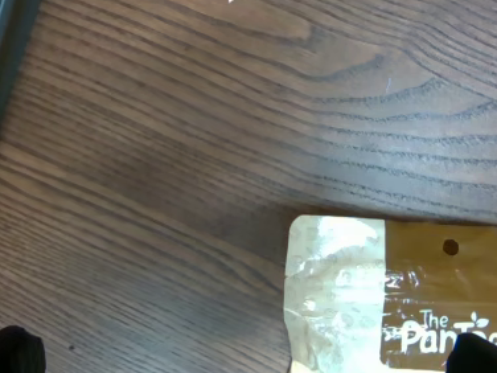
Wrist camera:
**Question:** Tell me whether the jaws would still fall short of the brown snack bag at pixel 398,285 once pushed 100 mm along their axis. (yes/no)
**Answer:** No.

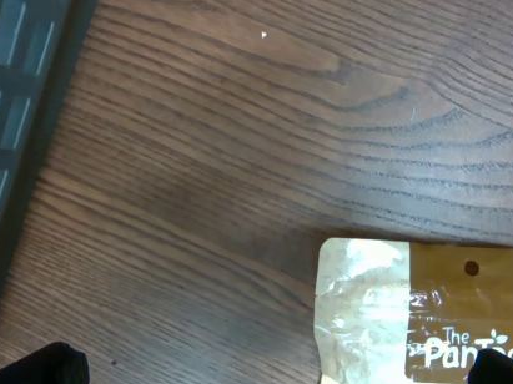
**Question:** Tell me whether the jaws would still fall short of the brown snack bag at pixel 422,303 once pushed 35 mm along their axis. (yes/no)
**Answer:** Yes.

